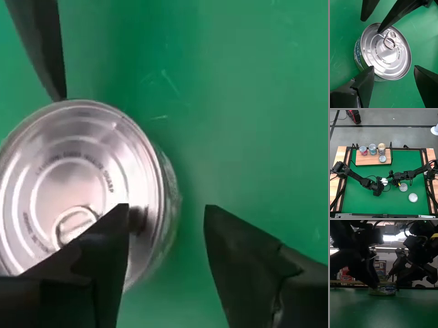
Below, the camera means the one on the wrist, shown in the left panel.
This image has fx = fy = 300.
### What is the depth gap between the gripper fingertips and the squat can at pixel (x=76, y=197), along the approach direction only (cm)?
1.0 centimeters

### lateral offset of the squat can at pixel (x=76, y=197) from the gripper fingers (cm)?
left 3.7 centimeters

